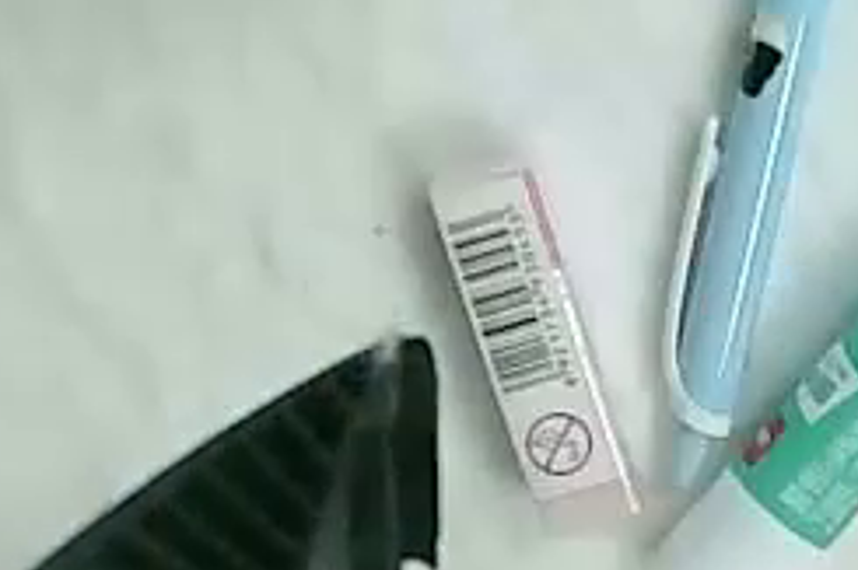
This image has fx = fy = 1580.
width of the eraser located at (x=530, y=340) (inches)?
0.7 in

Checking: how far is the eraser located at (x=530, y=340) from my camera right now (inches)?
9.9 in

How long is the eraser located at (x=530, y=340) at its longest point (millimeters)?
56 mm

